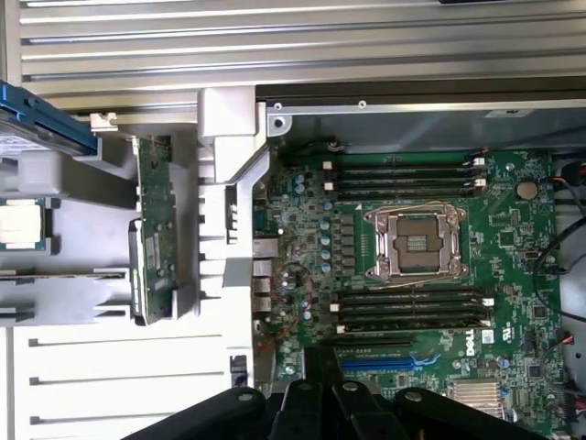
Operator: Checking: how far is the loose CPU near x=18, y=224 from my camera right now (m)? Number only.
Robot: 0.35
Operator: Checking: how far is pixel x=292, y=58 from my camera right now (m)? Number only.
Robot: 0.39
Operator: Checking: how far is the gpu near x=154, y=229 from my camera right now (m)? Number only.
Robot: 0.31
